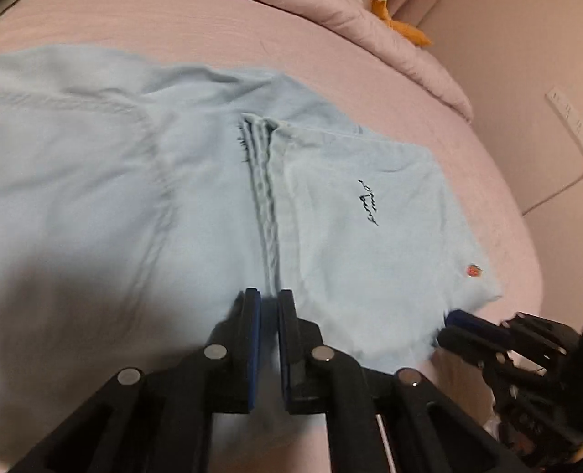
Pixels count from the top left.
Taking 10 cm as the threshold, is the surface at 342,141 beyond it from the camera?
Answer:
yes
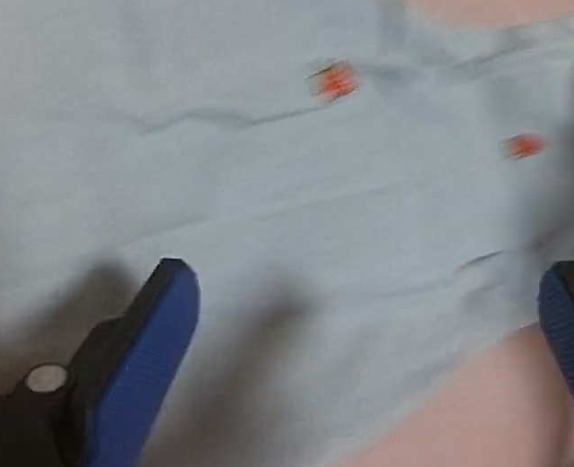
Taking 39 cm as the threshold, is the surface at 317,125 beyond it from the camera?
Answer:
no
